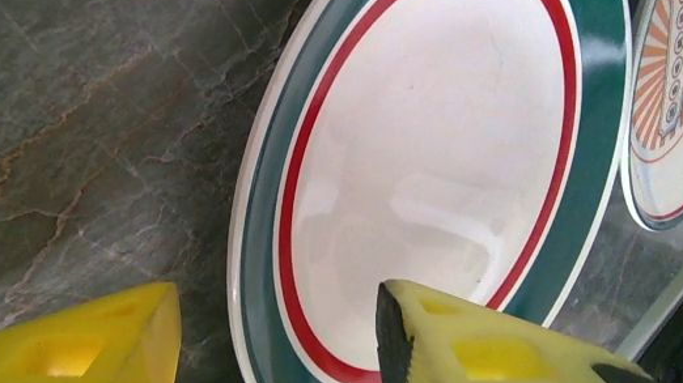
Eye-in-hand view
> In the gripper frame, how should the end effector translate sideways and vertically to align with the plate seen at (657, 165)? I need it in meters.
right by 0.200 and down by 0.068
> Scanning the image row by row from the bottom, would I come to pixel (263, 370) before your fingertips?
yes
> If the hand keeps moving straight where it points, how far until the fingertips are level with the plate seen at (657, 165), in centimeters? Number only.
16.5
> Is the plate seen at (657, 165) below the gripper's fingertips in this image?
no
